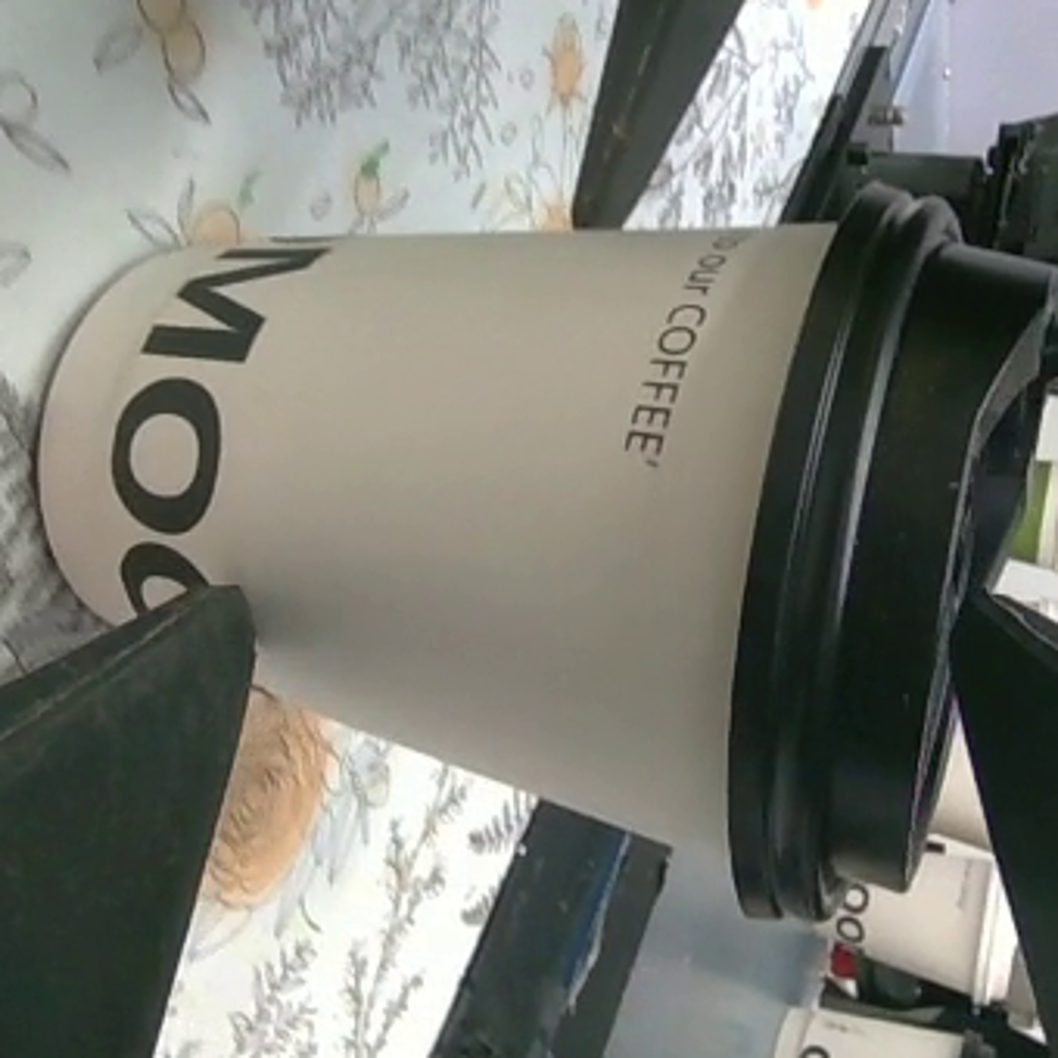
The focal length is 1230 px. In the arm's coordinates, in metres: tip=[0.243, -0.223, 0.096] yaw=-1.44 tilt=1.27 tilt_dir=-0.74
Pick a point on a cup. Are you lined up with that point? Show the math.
Cup: pixel (592, 518)
Where the gripper would land if lowered straight down: (102, 545)
Offset right in the picture ≈ -0.019 m (as if seen from straight overhead; perspective puts the point's pixel right of the landing spot)
Offset up in the picture ≈ 0.018 m
Picture right, in the arm's axes = (cos(yaw), sin(yaw)) = (cos(-1.44), sin(-1.44)) = (0.130, -0.991)
Picture up, in the arm's axes = (-sin(yaw), cos(yaw)) = (0.991, 0.130)
Move = offset right × picture right + offset up × picture up = -0.019 × (0.130, -0.991) + 0.018 × (0.991, 0.130) = (0.015, 0.021) m
Goal = tip + move = (0.243, -0.223) + (0.015, 0.021) = (0.258, -0.202) m
Length of the move = √(0.015² + 0.021²) = 0.026 m
Lined up (within 0.02 m)? 0.026 ≥ 0.02, so no
